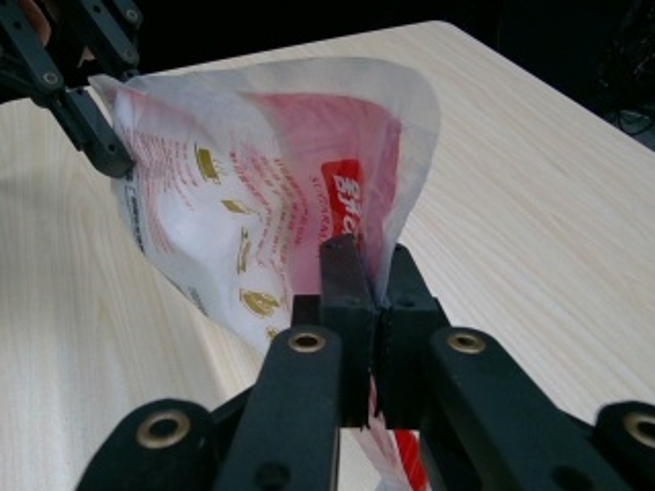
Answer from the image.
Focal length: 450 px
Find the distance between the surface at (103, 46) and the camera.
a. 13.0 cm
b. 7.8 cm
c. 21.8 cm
c
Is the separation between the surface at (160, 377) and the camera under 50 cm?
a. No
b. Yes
b
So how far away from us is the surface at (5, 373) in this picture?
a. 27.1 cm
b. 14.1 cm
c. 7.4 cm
a
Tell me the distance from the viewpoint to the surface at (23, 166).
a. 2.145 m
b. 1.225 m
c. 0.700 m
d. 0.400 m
d
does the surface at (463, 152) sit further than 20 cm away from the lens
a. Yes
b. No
a
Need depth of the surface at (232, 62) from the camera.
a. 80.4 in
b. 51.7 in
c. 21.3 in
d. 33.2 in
c
